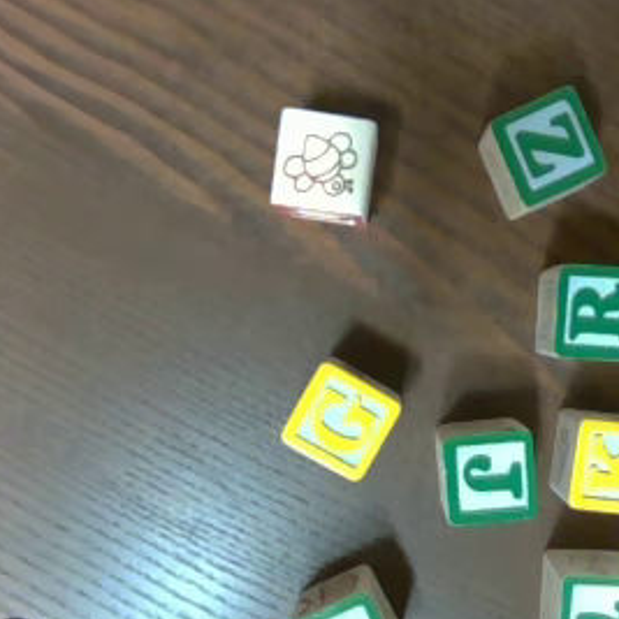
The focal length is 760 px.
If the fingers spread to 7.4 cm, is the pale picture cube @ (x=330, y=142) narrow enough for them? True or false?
true

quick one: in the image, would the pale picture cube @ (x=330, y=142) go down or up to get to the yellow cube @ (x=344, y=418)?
down

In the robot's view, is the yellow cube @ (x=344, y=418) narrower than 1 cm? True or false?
false

